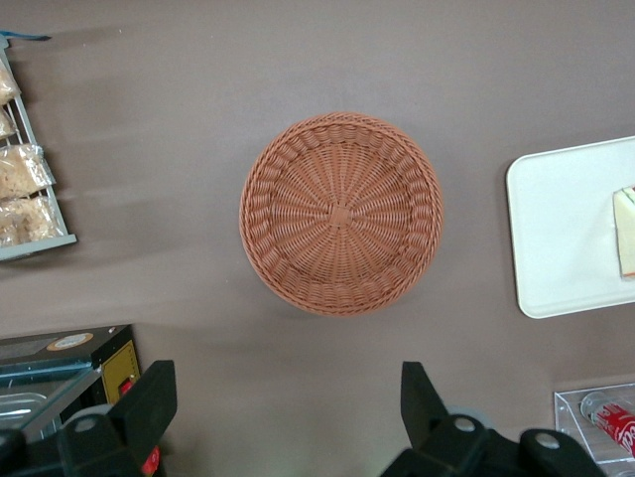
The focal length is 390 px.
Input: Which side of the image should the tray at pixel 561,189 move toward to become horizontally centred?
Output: Left.
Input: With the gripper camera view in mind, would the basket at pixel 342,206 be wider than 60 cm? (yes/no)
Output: No.
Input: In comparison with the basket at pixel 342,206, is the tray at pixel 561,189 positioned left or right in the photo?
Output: Right.
